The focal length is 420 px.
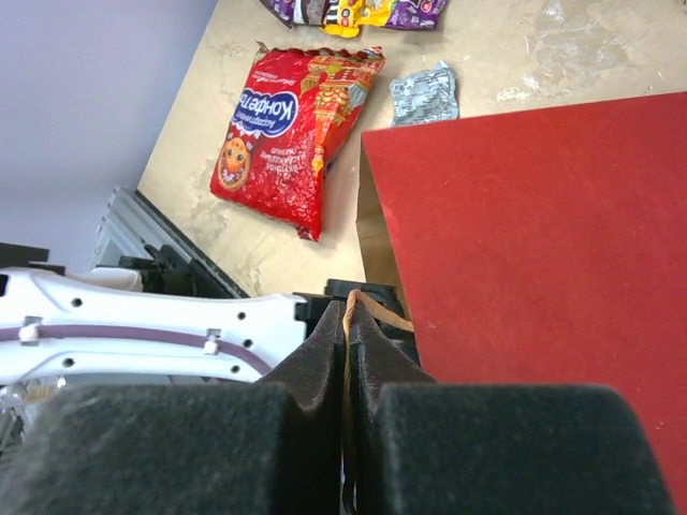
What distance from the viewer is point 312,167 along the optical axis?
48.5 cm

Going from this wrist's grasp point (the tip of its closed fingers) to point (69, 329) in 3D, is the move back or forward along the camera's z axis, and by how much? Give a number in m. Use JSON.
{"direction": "forward", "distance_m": 0.080}

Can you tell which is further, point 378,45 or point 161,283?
point 161,283

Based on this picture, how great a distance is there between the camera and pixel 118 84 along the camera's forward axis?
0.683m

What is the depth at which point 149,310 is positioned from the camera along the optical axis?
0.810 feet

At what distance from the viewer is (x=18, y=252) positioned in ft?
0.790

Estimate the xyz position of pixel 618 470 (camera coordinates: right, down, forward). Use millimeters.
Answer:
(19, 15, 30)

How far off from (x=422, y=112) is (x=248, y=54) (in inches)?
13.09

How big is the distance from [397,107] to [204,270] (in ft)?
1.225

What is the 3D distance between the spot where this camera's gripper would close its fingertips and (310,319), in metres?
0.137

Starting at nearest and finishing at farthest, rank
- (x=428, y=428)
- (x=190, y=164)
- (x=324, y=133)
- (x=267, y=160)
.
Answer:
(x=428, y=428) → (x=324, y=133) → (x=267, y=160) → (x=190, y=164)

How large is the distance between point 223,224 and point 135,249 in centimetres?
21.6

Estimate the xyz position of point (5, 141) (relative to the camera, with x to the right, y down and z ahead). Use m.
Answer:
(-0.512, -0.181, 0.618)

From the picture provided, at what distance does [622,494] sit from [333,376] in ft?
0.193

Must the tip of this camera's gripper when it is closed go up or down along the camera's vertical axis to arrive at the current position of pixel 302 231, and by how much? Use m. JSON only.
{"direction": "up", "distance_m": 0.055}

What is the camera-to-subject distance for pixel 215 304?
0.261 m

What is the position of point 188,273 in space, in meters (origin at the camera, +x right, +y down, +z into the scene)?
(-0.250, 0.015, 0.647)

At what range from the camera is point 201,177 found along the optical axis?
67.7 cm

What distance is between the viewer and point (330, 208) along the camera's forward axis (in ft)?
1.766

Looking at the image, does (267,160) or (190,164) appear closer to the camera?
(267,160)

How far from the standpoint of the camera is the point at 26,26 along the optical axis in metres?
0.568

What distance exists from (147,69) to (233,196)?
1.085 ft

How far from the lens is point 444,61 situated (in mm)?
474

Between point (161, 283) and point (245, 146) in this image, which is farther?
point (161, 283)

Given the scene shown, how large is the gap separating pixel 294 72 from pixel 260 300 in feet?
1.195

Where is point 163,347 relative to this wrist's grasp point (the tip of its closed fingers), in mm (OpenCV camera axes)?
(-110, 34, 99)

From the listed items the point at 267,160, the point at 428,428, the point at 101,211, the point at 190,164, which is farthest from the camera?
the point at 101,211
